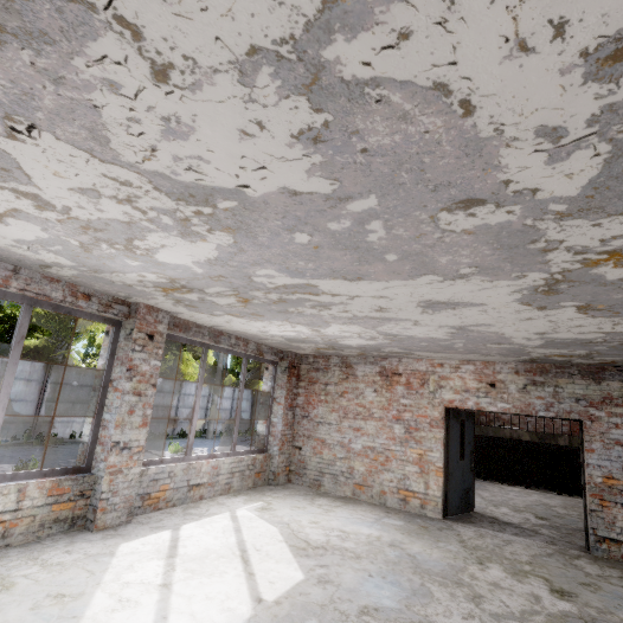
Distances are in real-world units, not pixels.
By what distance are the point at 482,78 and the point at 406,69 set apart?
0.28 metres

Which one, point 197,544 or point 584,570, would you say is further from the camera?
point 584,570

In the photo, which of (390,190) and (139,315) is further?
(139,315)

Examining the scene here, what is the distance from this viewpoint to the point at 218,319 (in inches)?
252

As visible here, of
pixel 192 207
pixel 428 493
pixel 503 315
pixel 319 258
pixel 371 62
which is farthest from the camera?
pixel 428 493

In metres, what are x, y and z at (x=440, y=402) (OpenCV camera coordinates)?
(2.74, 1.95, 8.18)

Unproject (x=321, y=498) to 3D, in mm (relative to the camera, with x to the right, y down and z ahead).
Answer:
(207, 4058, 8191)

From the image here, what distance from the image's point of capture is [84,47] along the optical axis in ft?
4.65

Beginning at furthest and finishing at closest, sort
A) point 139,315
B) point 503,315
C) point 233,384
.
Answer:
point 233,384
point 139,315
point 503,315

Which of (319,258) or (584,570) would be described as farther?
(584,570)

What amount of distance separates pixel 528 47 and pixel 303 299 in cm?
350

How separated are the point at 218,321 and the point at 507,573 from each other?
5683 mm

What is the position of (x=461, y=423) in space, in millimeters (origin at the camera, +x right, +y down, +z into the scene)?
(3359, 2526, 8602)

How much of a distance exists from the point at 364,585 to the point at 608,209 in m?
4.47

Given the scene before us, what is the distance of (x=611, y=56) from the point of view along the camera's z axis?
1.28m

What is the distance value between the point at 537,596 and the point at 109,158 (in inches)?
249

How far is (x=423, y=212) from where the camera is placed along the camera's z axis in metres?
2.36

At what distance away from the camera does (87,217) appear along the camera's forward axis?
2.89m

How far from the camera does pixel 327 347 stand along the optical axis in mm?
8371

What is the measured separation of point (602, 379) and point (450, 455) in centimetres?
316

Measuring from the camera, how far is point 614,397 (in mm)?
6901

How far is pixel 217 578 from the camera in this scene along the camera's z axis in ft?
13.5

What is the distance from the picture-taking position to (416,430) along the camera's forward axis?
8.25 metres
